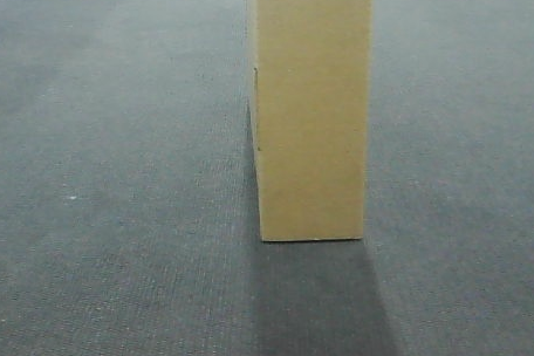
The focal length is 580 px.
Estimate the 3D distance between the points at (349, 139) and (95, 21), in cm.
60.2
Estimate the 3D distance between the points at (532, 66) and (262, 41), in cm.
43.3
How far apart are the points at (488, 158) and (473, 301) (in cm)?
16.4
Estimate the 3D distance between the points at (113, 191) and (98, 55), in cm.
32.4
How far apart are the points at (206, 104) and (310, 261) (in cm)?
25.0
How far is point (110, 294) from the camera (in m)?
0.281
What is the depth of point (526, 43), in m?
0.664
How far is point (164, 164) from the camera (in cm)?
41.2
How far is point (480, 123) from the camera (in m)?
0.462
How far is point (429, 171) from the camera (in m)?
0.390
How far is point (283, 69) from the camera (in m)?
0.272
